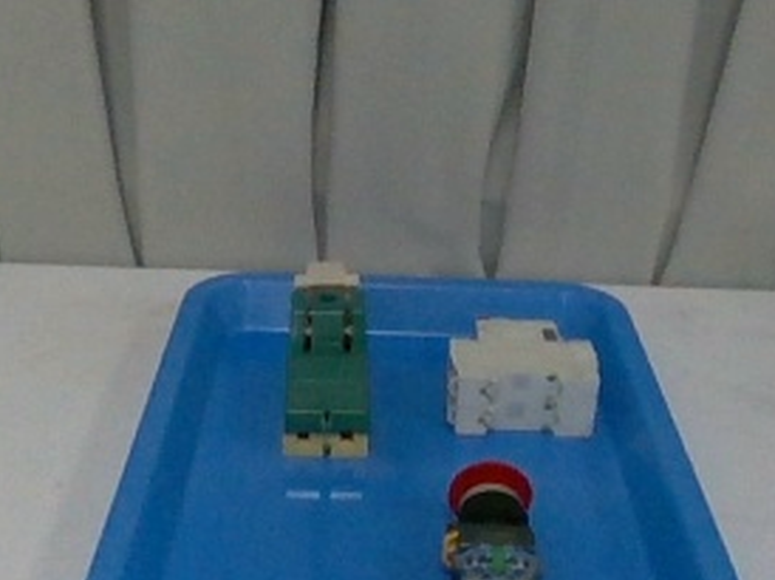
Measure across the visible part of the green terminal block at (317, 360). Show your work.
Real size ≈ 4.0 cm
Edges: (289, 360), (366, 360)
Size in the image = 366 − 289 = 77 px
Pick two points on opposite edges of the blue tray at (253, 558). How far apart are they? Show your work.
Real size ≈ 25.6 cm
Edges: (126, 470), (697, 486)
Size in the image = √((697 − 126)² + (486 − 470)²) = 571 px
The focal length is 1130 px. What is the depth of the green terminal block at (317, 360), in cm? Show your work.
Distance = focal length × real size / size in the image = 1130 × 4.0 / 77 = 58.7 cm
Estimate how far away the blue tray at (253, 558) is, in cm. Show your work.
Distance = focal length × real size / size in the image = 1130 × 25.6 / 571 = 50.7 cm
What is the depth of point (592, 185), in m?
0.70
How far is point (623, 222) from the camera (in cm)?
71.4
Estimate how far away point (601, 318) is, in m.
0.65
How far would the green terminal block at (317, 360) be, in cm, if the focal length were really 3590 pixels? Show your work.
Distance = focal length × real size / size in the image = 3590 × 4.0 / 77 = 186.5 cm
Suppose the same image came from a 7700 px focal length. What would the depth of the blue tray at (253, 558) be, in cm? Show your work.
Distance = focal length × real size / size in the image = 7700 × 25.6 / 571 = 345.2 cm
